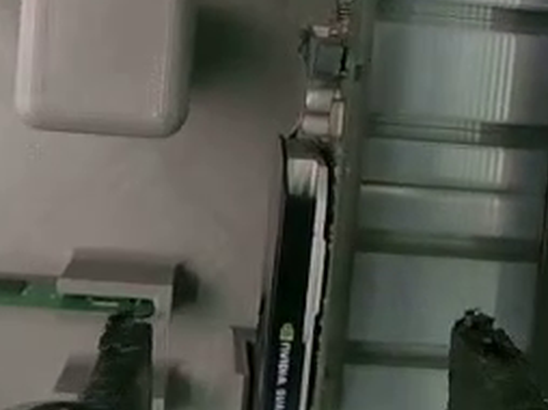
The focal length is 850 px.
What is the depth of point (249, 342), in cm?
27.7
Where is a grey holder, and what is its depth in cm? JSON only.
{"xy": [104, 55], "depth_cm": 14.1}
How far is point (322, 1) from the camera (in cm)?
28.3
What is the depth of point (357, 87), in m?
0.213
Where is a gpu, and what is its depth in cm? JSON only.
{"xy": [309, 206], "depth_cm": 20.9}
